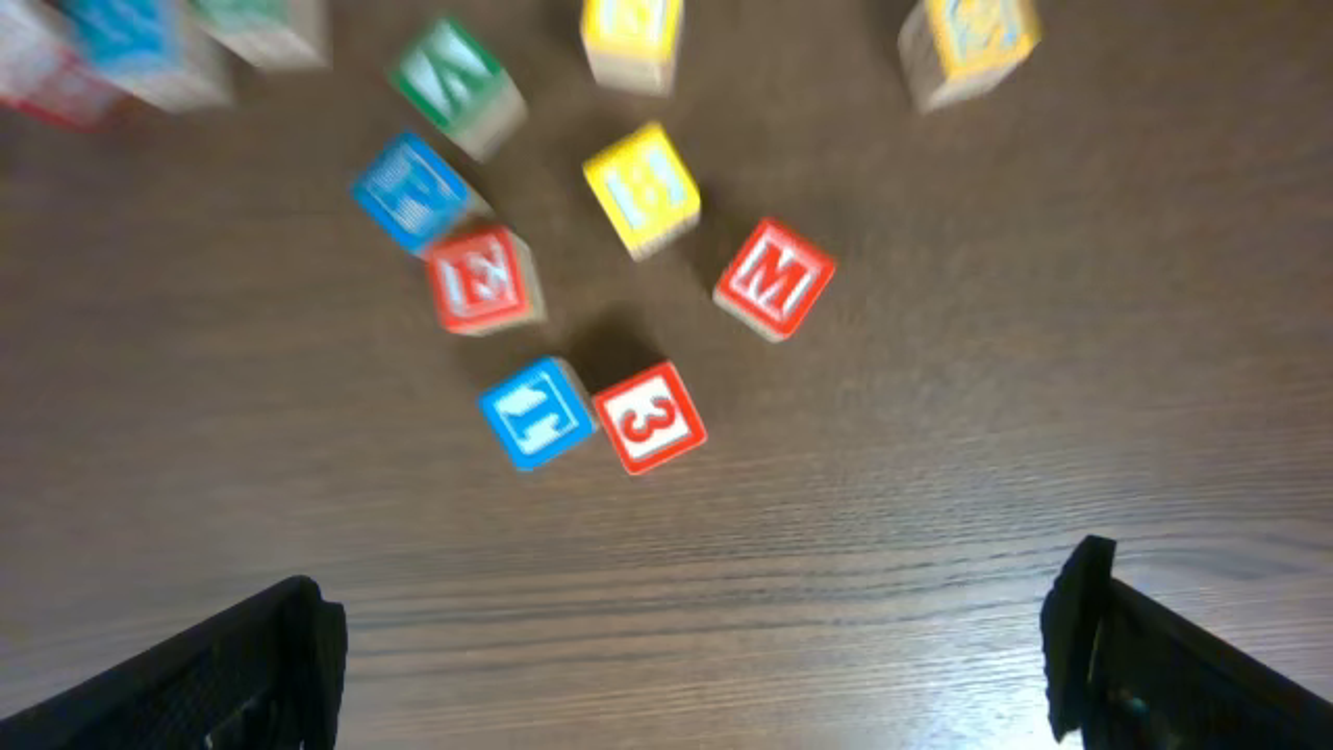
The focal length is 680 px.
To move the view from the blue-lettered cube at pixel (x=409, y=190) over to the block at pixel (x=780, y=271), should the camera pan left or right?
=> right
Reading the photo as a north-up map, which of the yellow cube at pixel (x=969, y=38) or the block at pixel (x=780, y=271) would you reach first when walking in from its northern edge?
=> the yellow cube
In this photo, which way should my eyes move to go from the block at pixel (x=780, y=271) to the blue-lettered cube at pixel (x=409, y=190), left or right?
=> left
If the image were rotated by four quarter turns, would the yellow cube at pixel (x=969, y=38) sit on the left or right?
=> right
